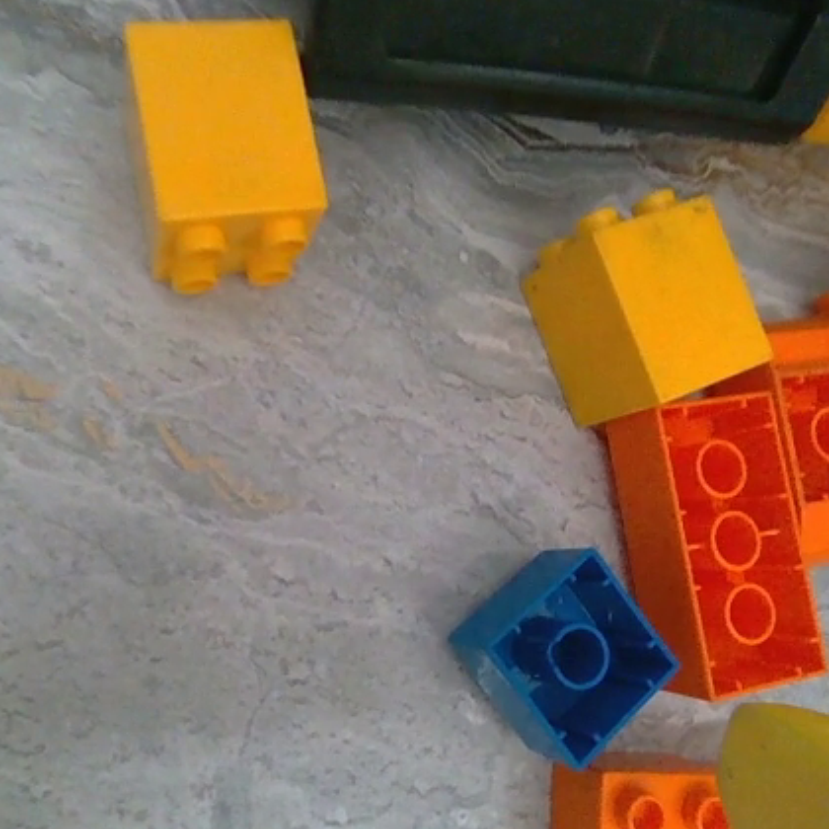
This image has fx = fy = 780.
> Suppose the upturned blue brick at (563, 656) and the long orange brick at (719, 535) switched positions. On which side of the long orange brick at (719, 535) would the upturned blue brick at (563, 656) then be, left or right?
right
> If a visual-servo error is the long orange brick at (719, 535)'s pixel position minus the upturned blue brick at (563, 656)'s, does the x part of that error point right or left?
right
